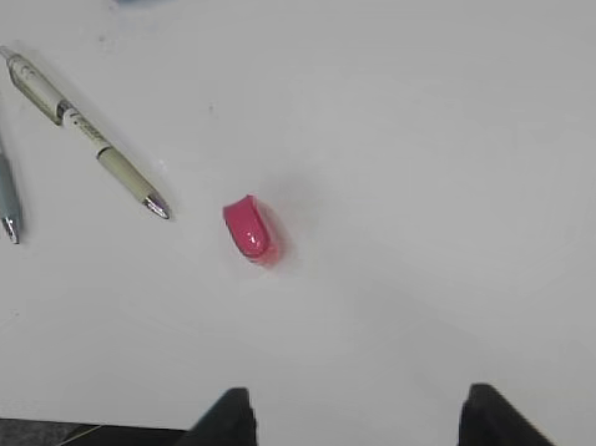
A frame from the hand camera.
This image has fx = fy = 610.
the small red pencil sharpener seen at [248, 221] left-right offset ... Left 5.3 centimetres.
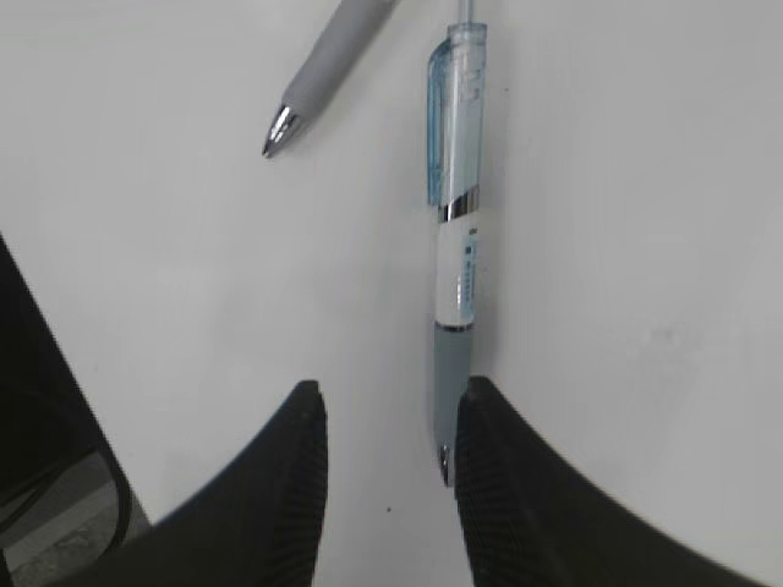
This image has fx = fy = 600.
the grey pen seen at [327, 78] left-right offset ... Left 1.5 centimetres.
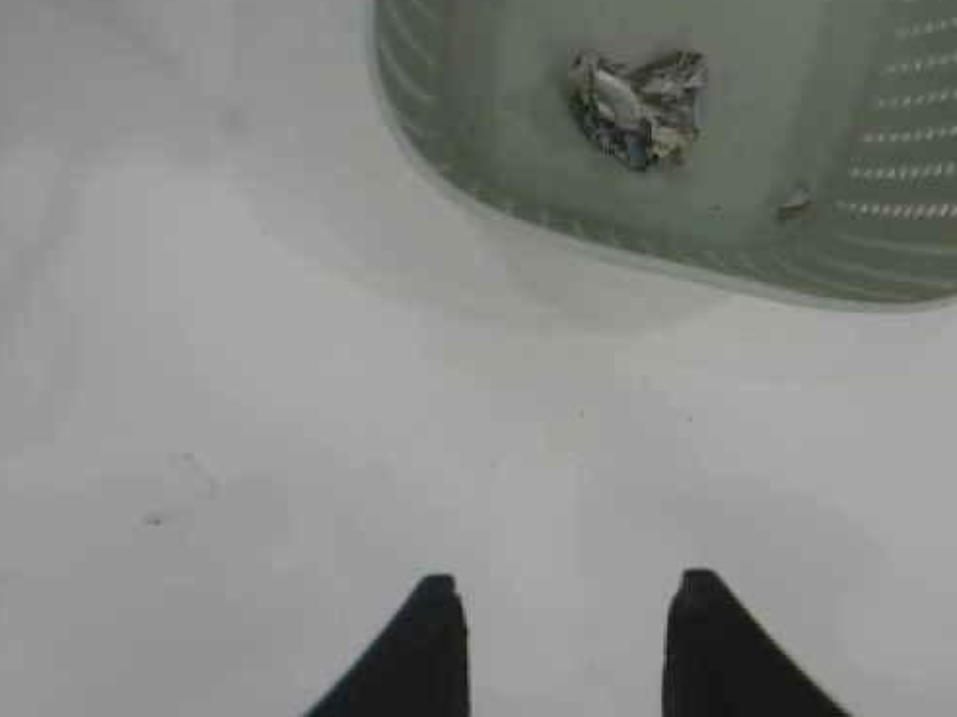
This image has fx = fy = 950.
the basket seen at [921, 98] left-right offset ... Right 10.2 centimetres.
